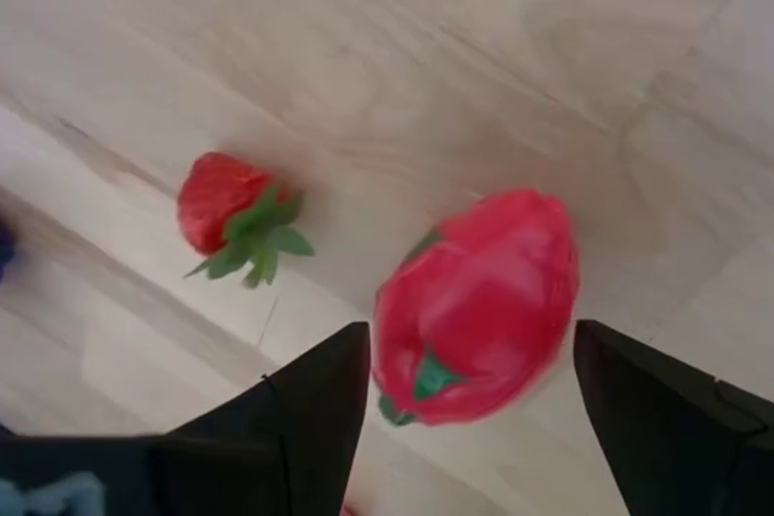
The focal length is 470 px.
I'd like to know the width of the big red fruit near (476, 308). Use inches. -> About 1.8 in
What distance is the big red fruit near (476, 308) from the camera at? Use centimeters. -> About 10.0 cm
